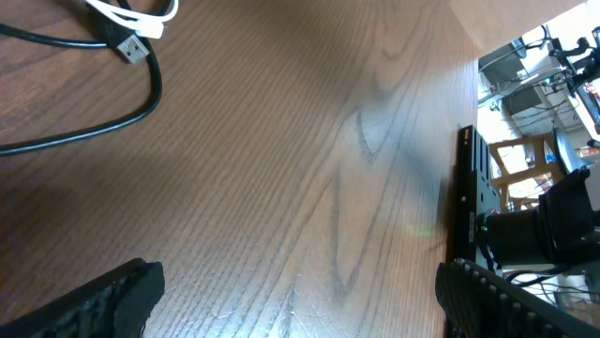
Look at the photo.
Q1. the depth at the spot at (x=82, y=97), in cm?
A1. That's 16.3 cm.

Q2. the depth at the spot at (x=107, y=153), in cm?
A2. That's 16.4 cm.

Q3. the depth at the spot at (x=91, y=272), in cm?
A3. That's 14.5 cm.

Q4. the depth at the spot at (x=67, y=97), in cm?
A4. That's 15.9 cm.

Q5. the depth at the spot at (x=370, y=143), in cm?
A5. That's 32.7 cm.

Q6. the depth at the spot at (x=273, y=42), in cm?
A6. That's 27.4 cm.

